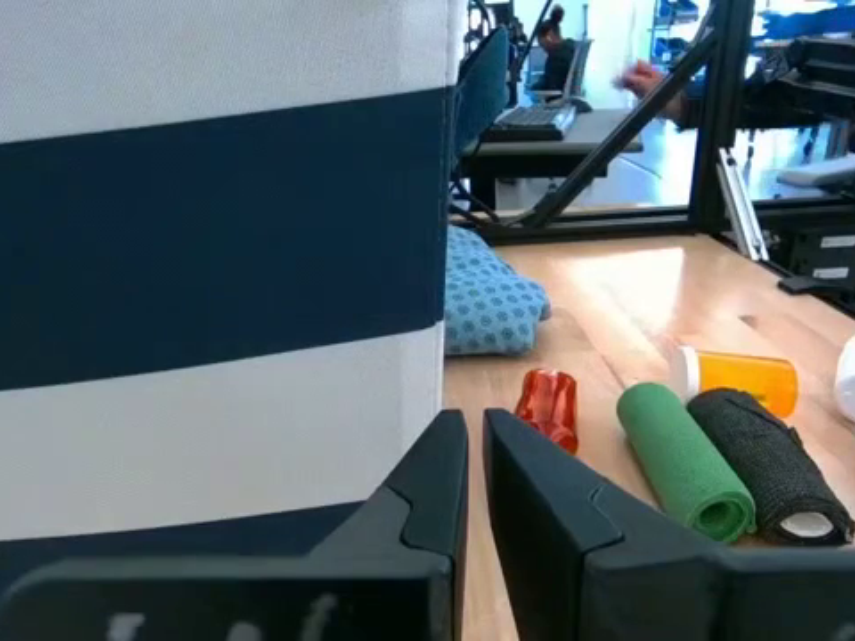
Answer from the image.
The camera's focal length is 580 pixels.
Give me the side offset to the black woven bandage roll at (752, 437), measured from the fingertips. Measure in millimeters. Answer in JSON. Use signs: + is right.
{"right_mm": 171}

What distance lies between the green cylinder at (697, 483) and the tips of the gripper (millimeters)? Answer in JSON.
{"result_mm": 221}

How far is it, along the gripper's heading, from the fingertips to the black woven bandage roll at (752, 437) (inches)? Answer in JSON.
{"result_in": 6.8}

